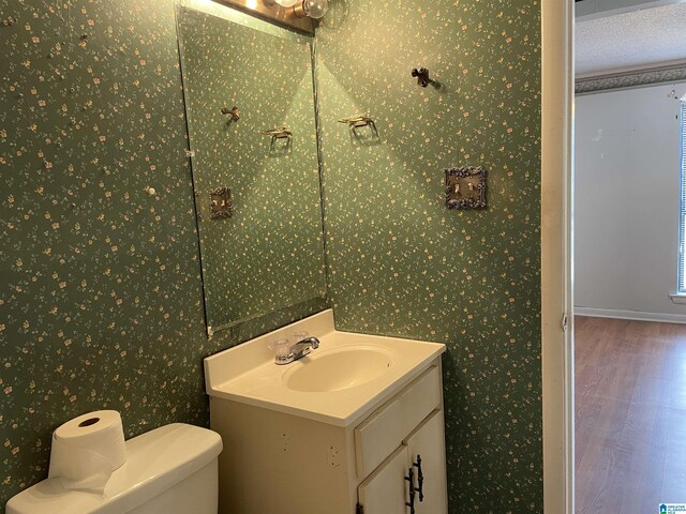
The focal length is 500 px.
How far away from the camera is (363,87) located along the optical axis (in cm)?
178

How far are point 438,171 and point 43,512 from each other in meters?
1.40

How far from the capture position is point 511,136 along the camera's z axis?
155 cm

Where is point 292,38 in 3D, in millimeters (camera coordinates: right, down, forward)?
(-184, -792, 1806)

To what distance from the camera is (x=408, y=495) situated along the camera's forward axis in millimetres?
1527

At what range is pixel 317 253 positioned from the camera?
194 cm

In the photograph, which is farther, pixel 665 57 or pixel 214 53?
pixel 665 57

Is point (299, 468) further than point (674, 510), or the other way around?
point (674, 510)

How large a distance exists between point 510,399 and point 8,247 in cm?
149

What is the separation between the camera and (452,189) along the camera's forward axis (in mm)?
1663

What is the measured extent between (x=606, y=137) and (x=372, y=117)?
380cm

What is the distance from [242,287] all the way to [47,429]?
69 centimetres

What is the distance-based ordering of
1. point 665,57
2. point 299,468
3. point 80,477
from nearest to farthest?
point 80,477 < point 299,468 < point 665,57

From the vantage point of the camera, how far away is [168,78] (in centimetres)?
139

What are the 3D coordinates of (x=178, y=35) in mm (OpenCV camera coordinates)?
(-468, -630, 1422)

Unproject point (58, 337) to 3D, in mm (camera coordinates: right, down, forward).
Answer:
(-657, 187, 1154)

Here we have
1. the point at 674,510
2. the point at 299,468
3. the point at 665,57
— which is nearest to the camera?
the point at 299,468

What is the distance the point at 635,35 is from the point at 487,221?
9.41 feet

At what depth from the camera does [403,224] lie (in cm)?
177

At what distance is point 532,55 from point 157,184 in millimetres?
1154

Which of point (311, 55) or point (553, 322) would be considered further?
point (311, 55)

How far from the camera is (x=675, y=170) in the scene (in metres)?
4.43

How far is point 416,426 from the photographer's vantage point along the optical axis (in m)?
1.58
